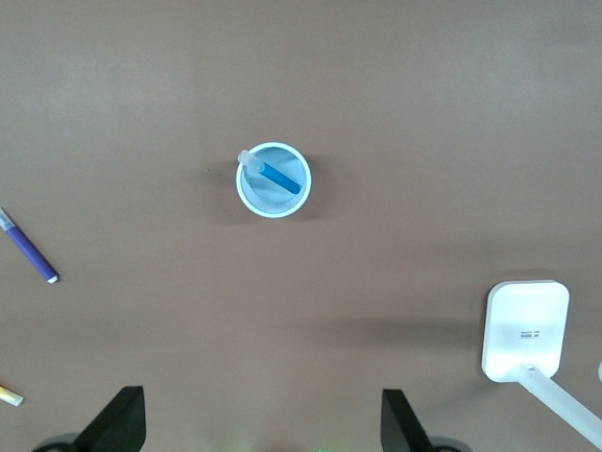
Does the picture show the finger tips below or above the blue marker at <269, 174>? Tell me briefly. The finger tips appear below the blue marker at <269, 174> in the picture.
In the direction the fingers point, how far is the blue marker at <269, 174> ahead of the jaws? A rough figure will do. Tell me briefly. Something like 362 millimetres.
